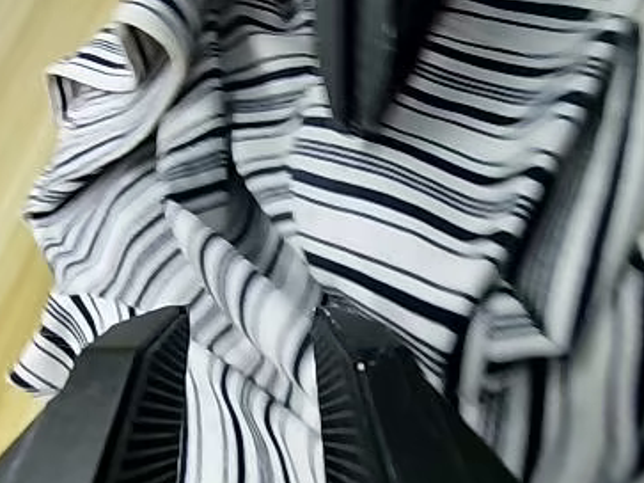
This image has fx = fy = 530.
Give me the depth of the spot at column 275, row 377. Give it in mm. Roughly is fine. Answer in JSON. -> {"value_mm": 138}
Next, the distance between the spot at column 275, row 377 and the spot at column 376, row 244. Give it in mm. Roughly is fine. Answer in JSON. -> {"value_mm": 44}
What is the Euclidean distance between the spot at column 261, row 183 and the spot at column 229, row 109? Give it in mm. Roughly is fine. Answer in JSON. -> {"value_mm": 43}
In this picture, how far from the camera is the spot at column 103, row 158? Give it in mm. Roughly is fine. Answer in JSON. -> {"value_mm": 200}
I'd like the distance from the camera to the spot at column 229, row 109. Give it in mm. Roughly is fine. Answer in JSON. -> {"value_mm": 203}
